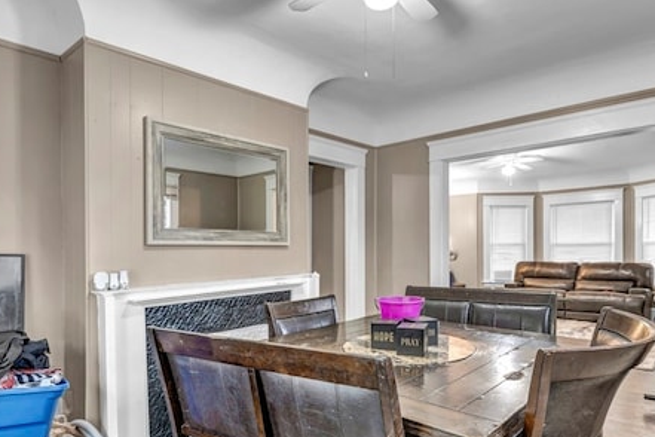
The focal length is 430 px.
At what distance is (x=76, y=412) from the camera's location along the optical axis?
2.32 meters

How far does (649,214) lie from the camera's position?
22.4ft

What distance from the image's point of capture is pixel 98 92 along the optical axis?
2293 mm

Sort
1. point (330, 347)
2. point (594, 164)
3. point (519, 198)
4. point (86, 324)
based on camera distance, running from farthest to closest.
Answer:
point (519, 198)
point (594, 164)
point (86, 324)
point (330, 347)

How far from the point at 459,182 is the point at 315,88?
5515mm

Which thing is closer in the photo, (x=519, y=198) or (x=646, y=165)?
(x=646, y=165)

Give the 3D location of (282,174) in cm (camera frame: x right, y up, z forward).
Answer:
(-30, 30, 311)

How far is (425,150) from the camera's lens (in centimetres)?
413

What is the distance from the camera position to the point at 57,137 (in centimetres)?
247

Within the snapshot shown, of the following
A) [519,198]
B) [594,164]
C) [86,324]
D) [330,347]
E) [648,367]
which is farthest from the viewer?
[519,198]

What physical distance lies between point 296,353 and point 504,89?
3263 millimetres

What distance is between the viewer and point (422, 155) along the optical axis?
416cm

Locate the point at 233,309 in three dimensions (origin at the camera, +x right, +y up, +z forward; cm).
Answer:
(-57, -57, 268)

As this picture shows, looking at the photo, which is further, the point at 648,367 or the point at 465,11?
the point at 648,367

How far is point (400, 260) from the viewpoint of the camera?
4.26 m

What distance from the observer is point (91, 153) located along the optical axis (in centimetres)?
225

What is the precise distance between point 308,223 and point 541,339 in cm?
189

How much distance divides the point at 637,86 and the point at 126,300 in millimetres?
3492

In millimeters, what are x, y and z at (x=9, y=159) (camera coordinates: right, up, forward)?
(-1586, 287, 2317)

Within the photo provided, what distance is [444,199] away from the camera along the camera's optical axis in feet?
13.4

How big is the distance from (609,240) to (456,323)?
650 centimetres

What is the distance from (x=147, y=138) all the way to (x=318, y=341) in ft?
4.74
